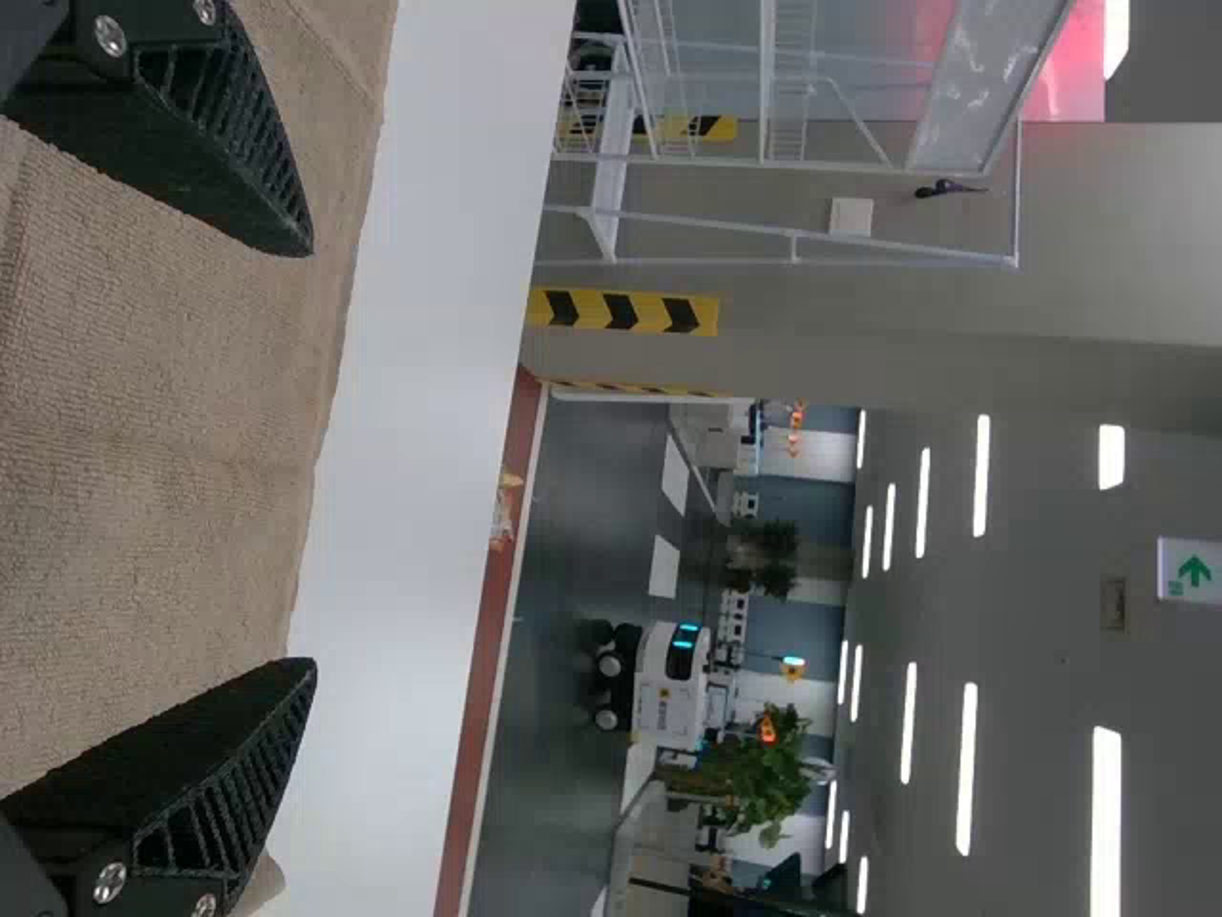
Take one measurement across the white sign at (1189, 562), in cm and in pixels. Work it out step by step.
Real size ~ 21.4 cm
Endpoints: (1189, 541), (1189, 600)
Size in the image = 600 - 541 = 59 px
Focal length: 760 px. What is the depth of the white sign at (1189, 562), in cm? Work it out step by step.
Distance from the camera = focal length * real size / size in the image = 760 * 21.4 / 59 = 275.7 cm
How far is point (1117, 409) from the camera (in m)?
2.524
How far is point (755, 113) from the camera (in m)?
2.391
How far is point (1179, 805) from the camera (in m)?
2.963
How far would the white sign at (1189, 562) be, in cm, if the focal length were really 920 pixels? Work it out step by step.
Distance from the camera = focal length * real size / size in the image = 920 * 21.4 / 59 = 333.7 cm
